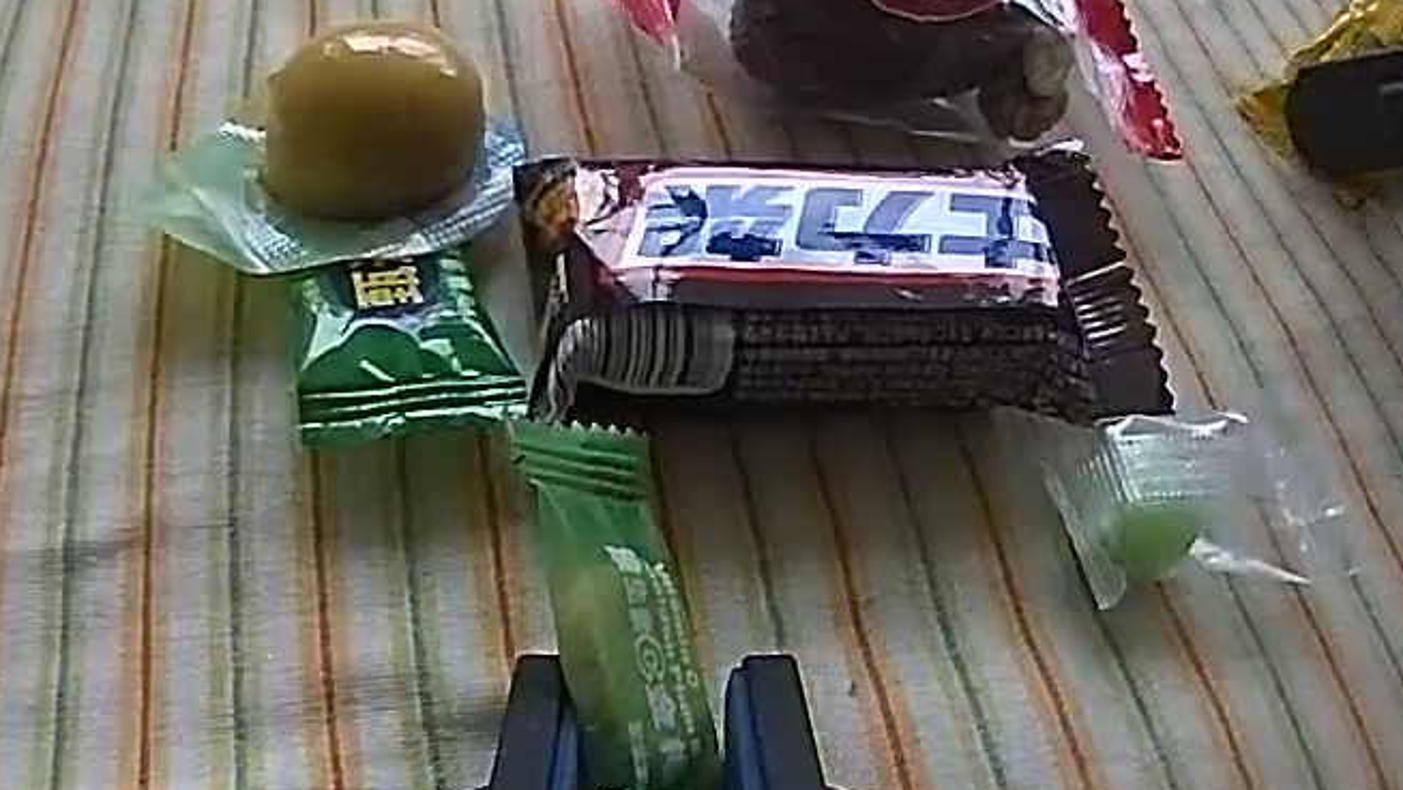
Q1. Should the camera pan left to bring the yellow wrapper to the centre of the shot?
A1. no

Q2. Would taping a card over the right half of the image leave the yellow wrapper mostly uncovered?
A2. no

